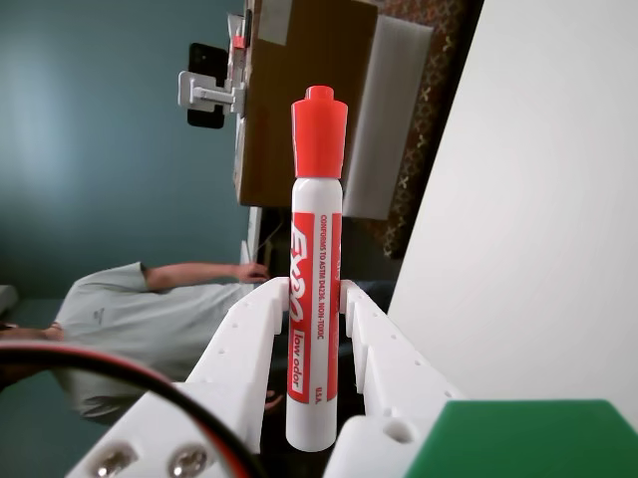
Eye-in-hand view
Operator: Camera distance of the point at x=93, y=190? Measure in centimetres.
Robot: 280.2 cm
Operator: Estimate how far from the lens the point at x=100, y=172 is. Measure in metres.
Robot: 2.745 m
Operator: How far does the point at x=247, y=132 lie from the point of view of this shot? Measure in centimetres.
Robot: 78.4 cm
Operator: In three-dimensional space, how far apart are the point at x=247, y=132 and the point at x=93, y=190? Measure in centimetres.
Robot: 261.4 cm
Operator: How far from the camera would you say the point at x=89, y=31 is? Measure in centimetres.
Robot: 233.7 cm
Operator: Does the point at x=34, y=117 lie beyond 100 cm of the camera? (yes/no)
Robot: Yes
